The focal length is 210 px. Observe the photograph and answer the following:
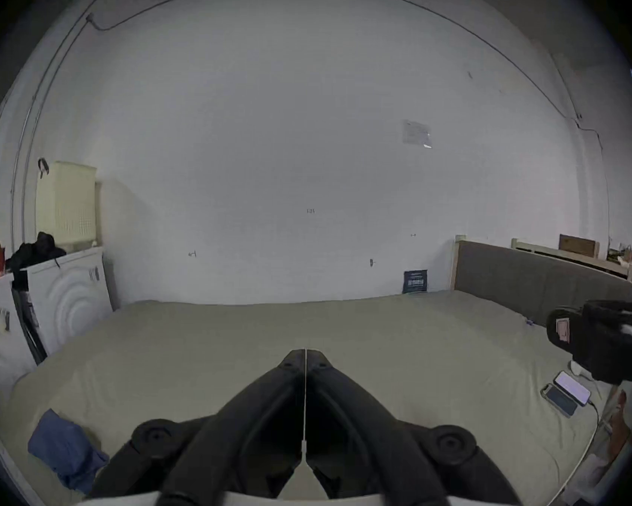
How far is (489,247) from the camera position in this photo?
892mm

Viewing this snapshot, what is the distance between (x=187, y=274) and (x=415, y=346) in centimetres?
112.9

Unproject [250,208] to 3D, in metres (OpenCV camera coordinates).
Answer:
(-0.329, -0.230, 1.031)

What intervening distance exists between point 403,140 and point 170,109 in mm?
1401

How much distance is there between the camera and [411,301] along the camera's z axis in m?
1.015

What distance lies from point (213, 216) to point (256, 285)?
42.9 cm

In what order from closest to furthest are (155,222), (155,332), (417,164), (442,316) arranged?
(155,332) → (442,316) → (155,222) → (417,164)

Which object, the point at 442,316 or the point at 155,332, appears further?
the point at 442,316

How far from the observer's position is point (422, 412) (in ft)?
1.130

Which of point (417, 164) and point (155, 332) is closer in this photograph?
point (155, 332)

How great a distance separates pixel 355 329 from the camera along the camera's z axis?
764 mm

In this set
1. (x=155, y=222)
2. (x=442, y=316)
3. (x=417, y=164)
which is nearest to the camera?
(x=442, y=316)

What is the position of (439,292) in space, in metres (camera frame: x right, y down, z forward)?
(0.744, 0.231, 1.127)

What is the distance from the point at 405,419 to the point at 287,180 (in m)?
1.068

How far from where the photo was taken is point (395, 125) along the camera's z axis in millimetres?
1078

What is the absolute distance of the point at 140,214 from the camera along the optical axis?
93.3 centimetres

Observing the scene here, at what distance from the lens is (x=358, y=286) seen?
1166mm

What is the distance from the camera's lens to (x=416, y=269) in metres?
1.212

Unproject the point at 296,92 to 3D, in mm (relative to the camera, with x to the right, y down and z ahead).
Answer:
(-98, -901, 971)

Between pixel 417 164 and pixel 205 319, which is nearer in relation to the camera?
pixel 205 319

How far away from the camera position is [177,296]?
102.3 cm

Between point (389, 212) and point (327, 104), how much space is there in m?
0.706

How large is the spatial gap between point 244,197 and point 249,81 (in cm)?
70.7
